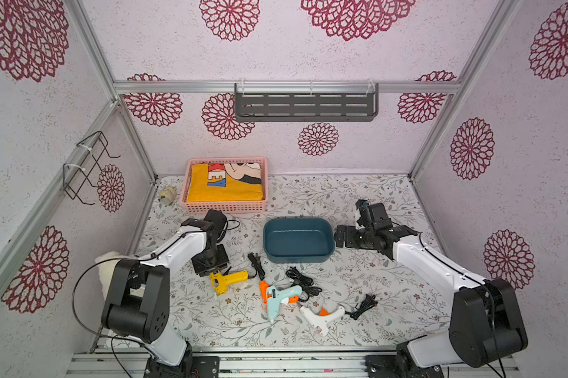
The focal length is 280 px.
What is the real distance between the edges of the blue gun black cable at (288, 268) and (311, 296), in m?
0.116
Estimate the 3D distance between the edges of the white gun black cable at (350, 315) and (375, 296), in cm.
10.6
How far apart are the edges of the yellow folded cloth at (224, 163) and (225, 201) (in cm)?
19.5
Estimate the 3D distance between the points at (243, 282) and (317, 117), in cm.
61.3
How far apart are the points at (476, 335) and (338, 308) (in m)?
0.453
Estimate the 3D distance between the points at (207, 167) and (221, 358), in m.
0.714
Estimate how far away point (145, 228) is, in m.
1.077
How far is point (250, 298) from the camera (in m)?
0.891
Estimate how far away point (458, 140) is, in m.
1.005
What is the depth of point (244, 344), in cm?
80.5
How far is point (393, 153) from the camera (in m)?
1.208
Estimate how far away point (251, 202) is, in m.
1.051
